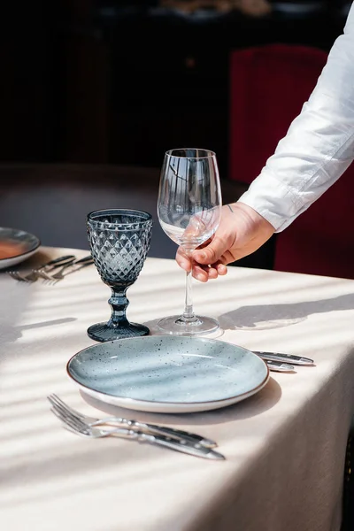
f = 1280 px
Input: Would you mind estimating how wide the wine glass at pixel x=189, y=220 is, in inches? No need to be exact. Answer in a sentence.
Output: The span of the wine glass at pixel x=189, y=220 from edge to edge is 3 in.
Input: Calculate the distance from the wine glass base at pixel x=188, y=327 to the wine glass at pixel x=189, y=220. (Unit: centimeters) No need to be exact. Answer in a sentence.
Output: The distance of the wine glass base at pixel x=188, y=327 from the wine glass at pixel x=189, y=220 is about 14 cm.
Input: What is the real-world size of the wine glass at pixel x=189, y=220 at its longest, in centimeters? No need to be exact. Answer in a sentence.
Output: Lengthwise, the wine glass at pixel x=189, y=220 comes in at around 23 cm.
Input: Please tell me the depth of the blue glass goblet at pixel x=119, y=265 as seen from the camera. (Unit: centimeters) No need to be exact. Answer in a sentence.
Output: Along the camera's viewing axis, the blue glass goblet at pixel x=119, y=265 is 161 cm out.
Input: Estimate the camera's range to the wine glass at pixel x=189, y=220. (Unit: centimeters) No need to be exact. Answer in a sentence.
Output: From where the picture was taken, the wine glass at pixel x=189, y=220 is about 161 cm away.
